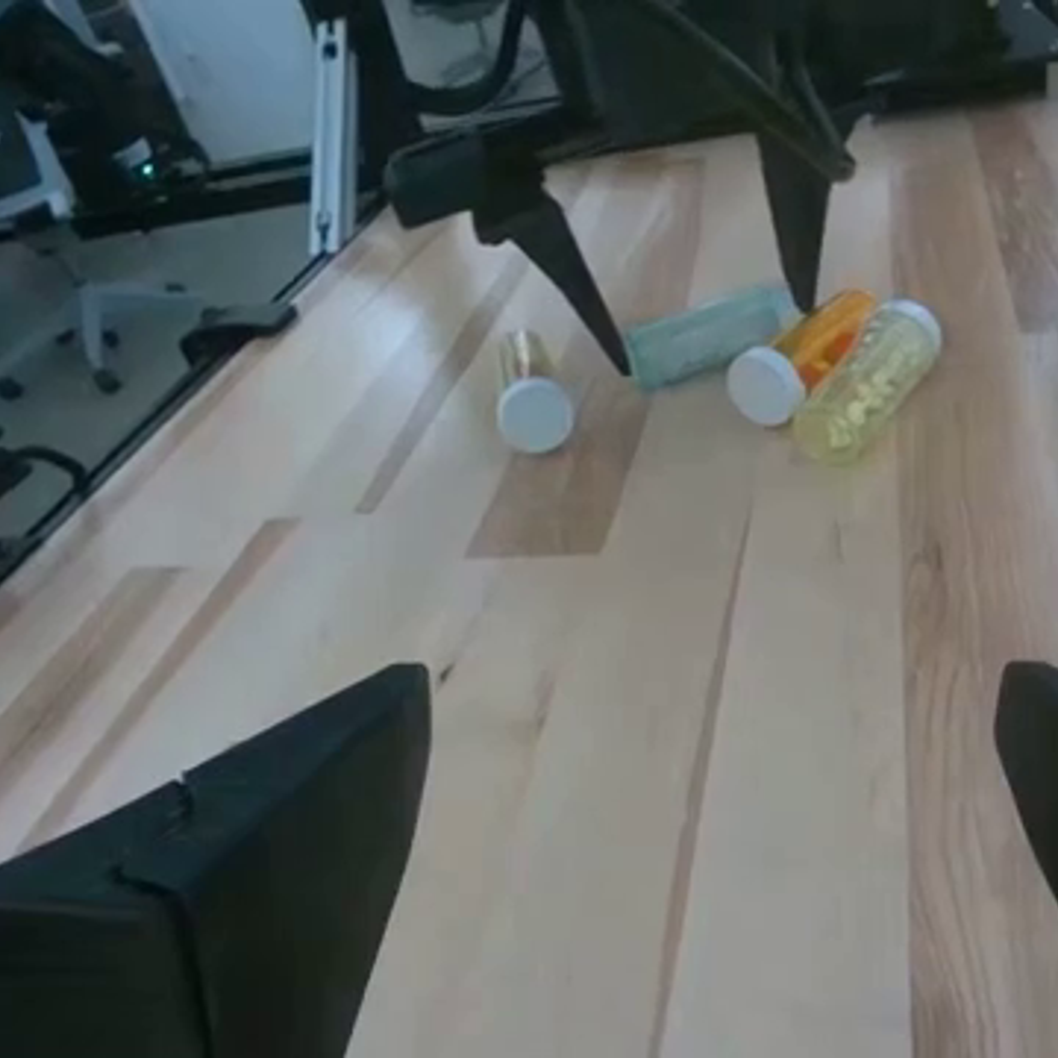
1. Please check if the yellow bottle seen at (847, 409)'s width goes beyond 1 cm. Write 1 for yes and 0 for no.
1
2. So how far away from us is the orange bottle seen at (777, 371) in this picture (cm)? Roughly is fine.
31 cm
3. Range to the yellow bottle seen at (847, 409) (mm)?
307 mm
